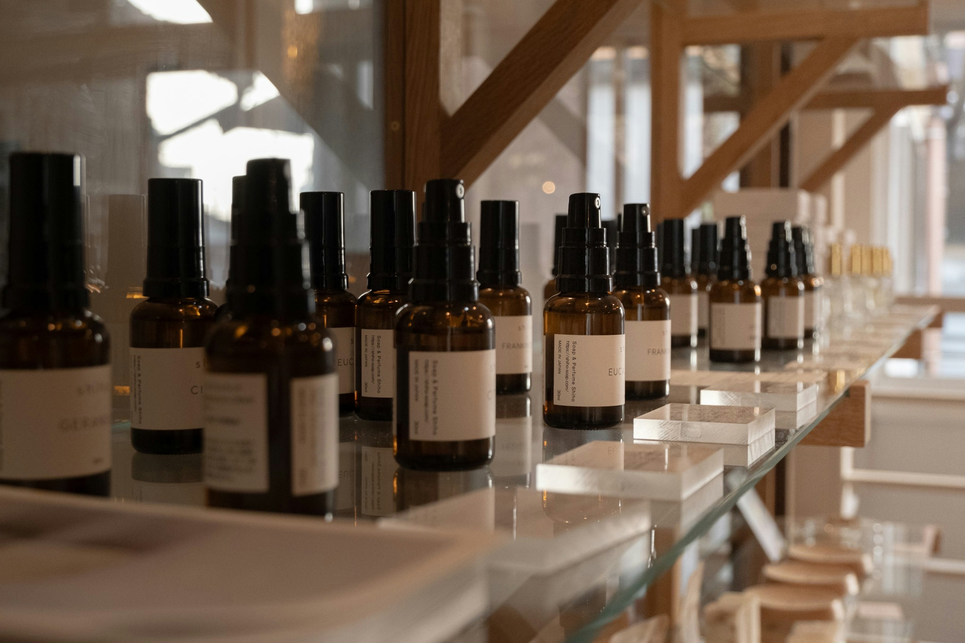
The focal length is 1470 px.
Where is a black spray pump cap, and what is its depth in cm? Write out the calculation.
Pixel: (269, 247)
Edge pixels: (265, 158), (271, 313)
Size in the image = √((271 - 265)² + (313 - 158)²) = 155 px
Real size ≈ 5.0 cm
Depth = focal length × real size / size in the image = 1470 × 5.0 / 155 = 47.4 cm
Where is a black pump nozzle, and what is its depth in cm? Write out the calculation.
Pixel: (444, 247)
Edge pixels: (443, 300), (444, 179)
Size in the image = √((444 - 443)² + (300 - 179)²) = 121 px
Real size ≈ 4.6 cm
Depth = focal length × real size / size in the image = 1470 × 4.6 / 121 = 55.9 cm
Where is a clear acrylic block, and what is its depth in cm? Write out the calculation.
Pixel: (705, 424)
Edge pixels: (633, 425), (773, 423)
Size in the image = √((773 - 633)² + (425 - 423)²) = 140 px
Real size ≈ 6.0 cm
Depth = focal length × real size / size in the image = 1470 × 6.0 / 140 = 63.0 cm
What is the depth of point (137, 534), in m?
0.405
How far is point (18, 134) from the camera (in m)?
0.606
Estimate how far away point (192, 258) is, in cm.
59.0
